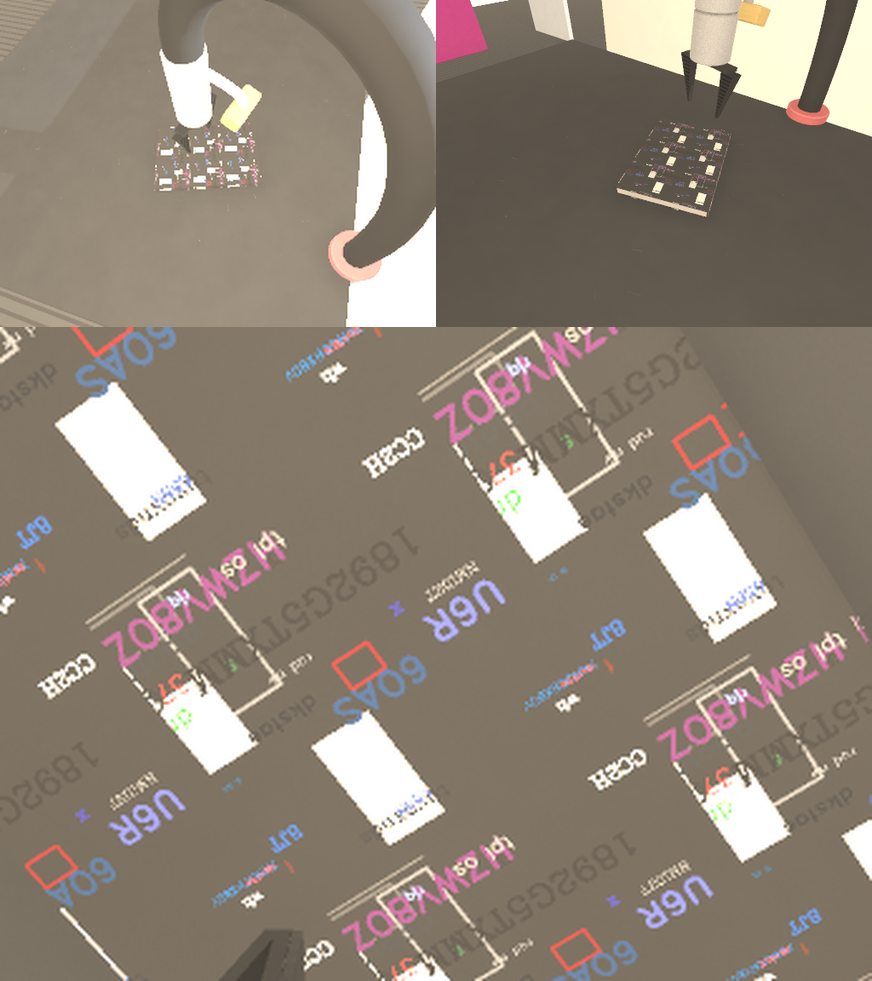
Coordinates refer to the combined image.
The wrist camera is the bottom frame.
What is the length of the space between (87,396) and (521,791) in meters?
0.106

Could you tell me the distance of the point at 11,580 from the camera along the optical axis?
237 mm

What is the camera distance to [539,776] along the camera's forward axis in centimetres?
24.8

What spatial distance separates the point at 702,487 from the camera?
22.8 cm

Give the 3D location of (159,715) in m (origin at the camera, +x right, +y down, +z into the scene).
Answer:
(-0.051, 0.011, 0.245)

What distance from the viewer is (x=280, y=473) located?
9.01 inches

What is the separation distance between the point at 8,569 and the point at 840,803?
6.29 inches

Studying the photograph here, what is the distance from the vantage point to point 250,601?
237 mm

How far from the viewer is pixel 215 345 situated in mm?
222

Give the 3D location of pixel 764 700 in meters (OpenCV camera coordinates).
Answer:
(0.061, 0.009, 0.241)

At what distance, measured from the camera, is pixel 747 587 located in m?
0.234

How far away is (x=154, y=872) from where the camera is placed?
0.256 meters
